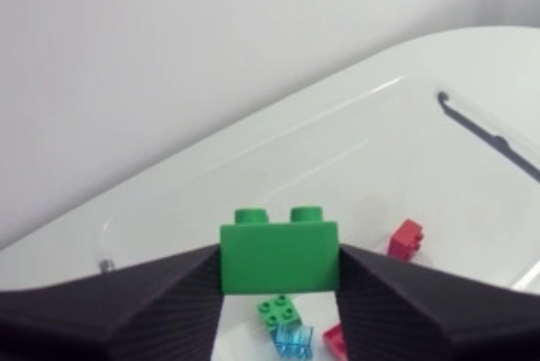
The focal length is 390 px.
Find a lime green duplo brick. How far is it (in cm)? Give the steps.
Position in the image: (278, 254)
Endpoints: (278, 223), (280, 292)
Size in pixels = √((280 − 278)² + (292 − 223)²) = 69 px
Actual size ≈ 1.8 cm
Distance = focal length × actual size ÷ size in pixels = 390 × 1.8 ÷ 69 = 10.2 cm
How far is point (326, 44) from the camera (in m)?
0.631
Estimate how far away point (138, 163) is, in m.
0.548
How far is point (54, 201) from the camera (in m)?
0.495
